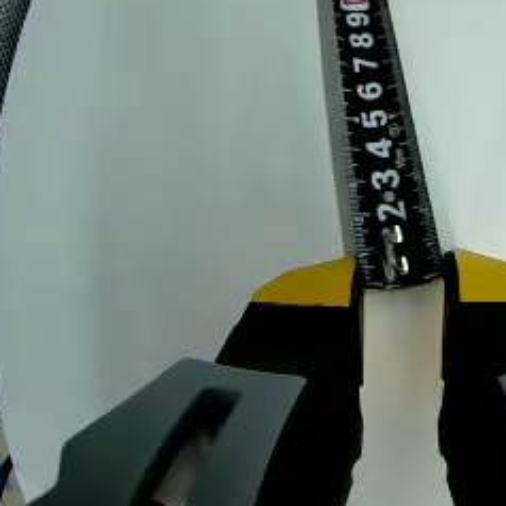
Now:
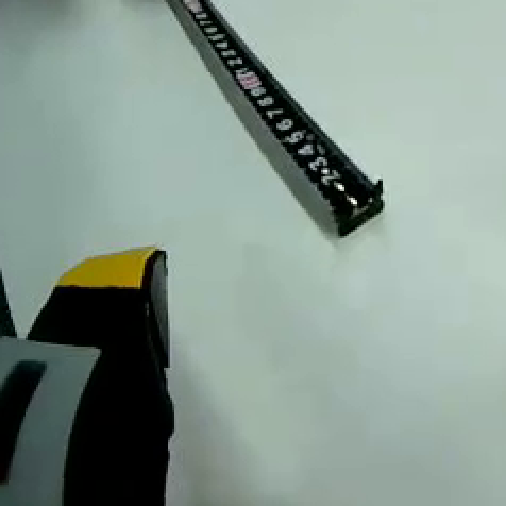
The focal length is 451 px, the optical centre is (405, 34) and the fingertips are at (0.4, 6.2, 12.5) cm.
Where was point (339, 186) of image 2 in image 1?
[392, 199]
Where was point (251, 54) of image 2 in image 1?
out of view
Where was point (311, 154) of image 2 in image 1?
[378, 133]
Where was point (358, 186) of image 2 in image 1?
[414, 214]
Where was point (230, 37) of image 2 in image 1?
out of view
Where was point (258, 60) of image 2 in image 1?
out of view
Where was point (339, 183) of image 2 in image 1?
[394, 195]
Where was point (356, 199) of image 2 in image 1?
[402, 235]
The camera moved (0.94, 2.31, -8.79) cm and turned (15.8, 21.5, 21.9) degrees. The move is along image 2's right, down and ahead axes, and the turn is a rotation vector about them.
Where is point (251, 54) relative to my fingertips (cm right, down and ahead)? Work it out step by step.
Match in image 1: out of view, so can't triangulate
Depth by eye ≈ 25.0 cm
Right of the camera ≈ -8.9 cm
Down from the camera ≈ 1.2 cm
From the fingertips = (right, down, depth) - fingertips = (-8.9, 1.2, 25.0) - (0.4, 6.2, 12.5) = (-9.3, -5.0, 12.5) cm
If I closed now, would that point be between the fingertips? no
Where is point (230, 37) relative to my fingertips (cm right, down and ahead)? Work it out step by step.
Match in image 1: out of view, so can't triangulate
Depth by eye ≈ 26.3 cm
Right of the camera ≈ -10.8 cm
Down from the camera ≈ 0.2 cm
From the fingertips = (right, down, depth) - fingertips = (-10.8, 0.2, 26.3) - (0.4, 6.2, 12.5) = (-11.2, -6.0, 13.8) cm
If I closed now, would that point be between the fingertips? no
